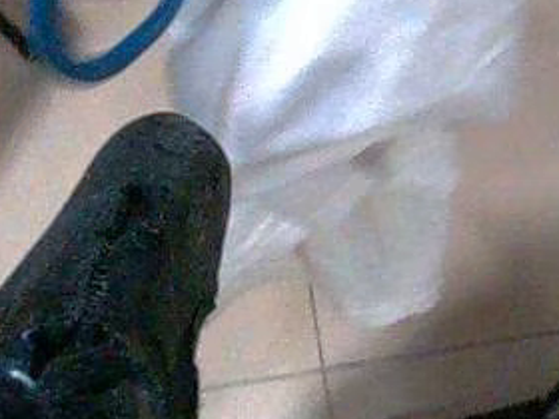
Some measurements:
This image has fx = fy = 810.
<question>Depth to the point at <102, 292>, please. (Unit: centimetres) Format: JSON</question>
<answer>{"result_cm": 6.9}</answer>
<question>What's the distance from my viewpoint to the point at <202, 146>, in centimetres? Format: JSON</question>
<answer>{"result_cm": 10.5}</answer>
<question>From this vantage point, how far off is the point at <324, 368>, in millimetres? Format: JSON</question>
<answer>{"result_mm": 908}</answer>
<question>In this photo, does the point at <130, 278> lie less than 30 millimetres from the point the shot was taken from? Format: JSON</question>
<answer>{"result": false}</answer>
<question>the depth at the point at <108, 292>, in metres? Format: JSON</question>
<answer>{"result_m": 0.070}</answer>
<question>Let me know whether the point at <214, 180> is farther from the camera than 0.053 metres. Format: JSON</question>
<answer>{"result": true}</answer>
